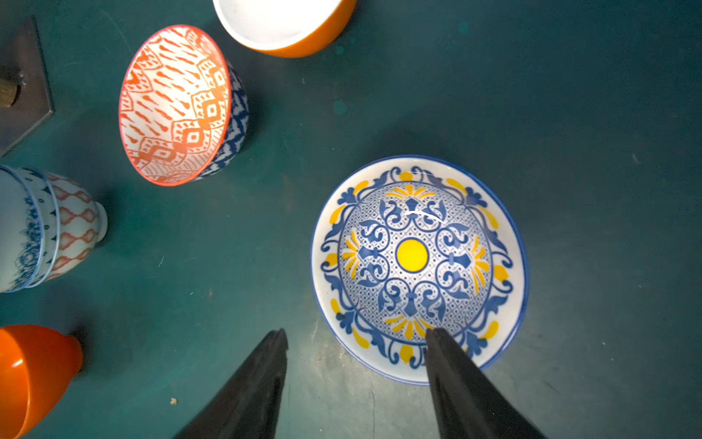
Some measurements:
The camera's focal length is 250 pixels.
How far in front of the end effector tip, along its axis, is the yellow-patterned bowl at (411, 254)?
Still 9.1 cm.
Looking at the image, is the yellow-patterned bowl situated on the gripper's left or right?
Going by the photo, right.
